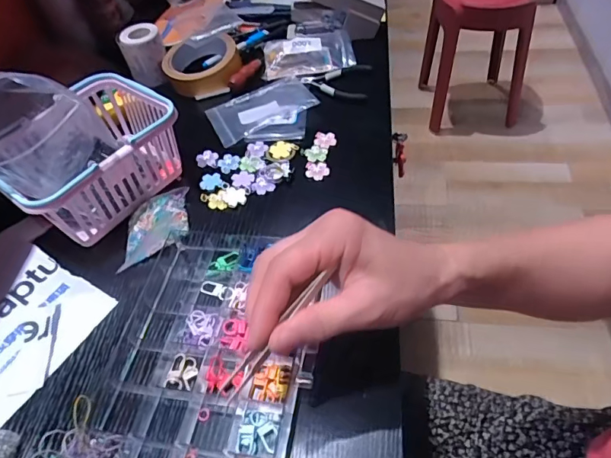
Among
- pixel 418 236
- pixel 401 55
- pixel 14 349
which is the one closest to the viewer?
pixel 14 349

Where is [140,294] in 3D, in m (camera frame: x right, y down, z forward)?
(-0.144, 0.057, 0.408)

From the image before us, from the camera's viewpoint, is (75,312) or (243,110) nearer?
(75,312)

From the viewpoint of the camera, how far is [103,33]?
646 mm

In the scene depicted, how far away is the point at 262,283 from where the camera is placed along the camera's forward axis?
0.923ft

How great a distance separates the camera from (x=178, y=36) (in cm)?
62.8

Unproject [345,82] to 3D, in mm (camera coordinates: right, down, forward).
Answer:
(50, -179, 557)

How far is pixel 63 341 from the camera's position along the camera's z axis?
0.39m

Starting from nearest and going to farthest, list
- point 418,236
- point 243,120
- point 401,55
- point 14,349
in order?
point 14,349 < point 243,120 < point 418,236 < point 401,55

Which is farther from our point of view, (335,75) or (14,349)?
(335,75)

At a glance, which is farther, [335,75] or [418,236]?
[418,236]

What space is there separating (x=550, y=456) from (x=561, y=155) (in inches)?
45.12

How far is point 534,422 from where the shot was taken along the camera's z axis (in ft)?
1.69

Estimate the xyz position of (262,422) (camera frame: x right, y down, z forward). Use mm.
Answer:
(-30, 134, 324)

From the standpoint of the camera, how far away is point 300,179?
47.5cm

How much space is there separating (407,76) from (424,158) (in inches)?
13.01

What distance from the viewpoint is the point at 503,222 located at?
4.399ft

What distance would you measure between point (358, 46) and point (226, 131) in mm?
214

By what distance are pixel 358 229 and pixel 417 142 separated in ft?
4.20

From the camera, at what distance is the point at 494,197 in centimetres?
135.0

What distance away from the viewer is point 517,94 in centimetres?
147.9

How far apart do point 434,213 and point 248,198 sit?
1.01m

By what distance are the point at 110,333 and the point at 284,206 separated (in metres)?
0.19
